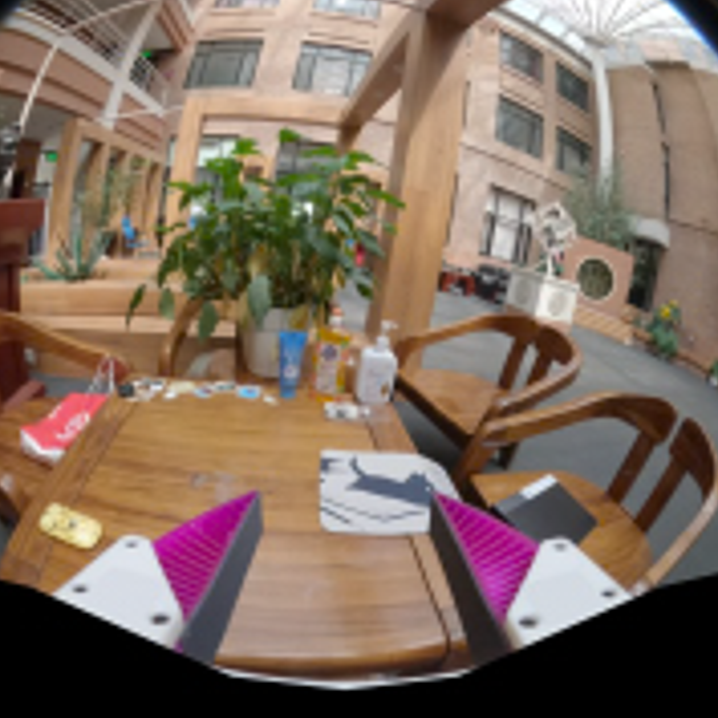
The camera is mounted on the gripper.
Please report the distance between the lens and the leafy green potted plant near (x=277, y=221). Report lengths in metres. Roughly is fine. The picture puts the leafy green potted plant near (x=277, y=221) at a depth of 1.24 meters.
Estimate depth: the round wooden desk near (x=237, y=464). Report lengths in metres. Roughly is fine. The range from the camera to the round wooden desk near (x=237, y=464) is 0.56 meters.
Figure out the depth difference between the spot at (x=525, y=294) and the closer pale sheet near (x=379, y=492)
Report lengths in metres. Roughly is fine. The depth gap between the pale sheet near (x=379, y=492) and the farther spot at (x=525, y=294) is 4.81 meters.
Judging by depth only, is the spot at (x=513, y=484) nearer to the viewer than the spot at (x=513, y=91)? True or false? True
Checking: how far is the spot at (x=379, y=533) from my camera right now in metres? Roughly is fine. The camera sees the spot at (x=379, y=533) at a depth of 0.47 meters.
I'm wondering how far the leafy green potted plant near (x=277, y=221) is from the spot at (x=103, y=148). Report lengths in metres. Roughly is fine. The real-world distance between the spot at (x=103, y=148) and the leafy green potted plant near (x=277, y=221) is approximately 5.84 meters.
